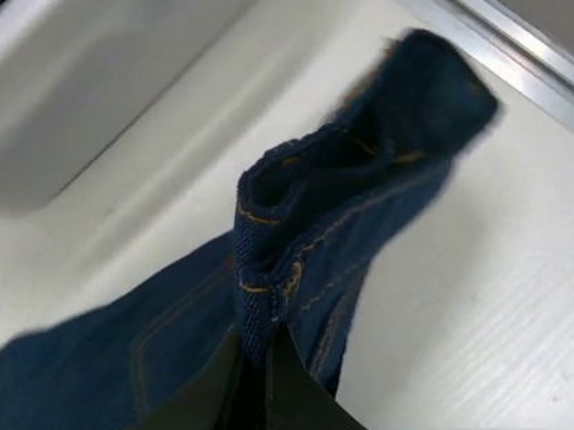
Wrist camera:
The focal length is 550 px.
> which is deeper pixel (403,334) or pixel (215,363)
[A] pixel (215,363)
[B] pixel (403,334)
[B] pixel (403,334)
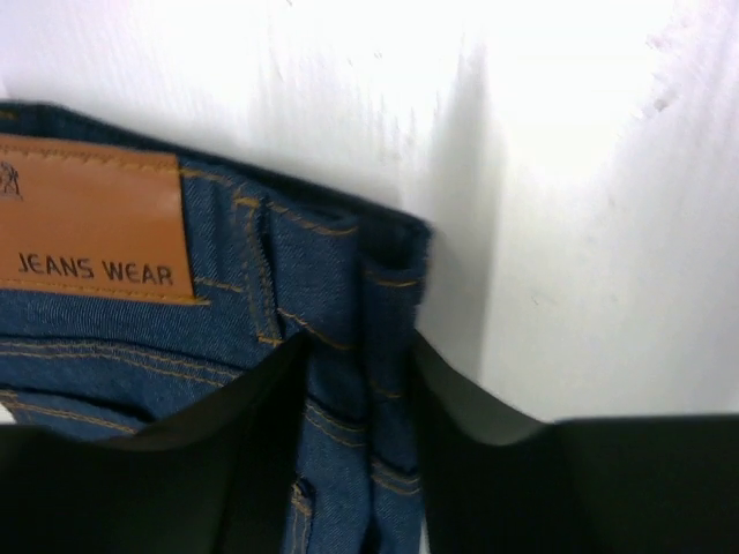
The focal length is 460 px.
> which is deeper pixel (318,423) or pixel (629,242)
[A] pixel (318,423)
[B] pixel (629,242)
[A] pixel (318,423)
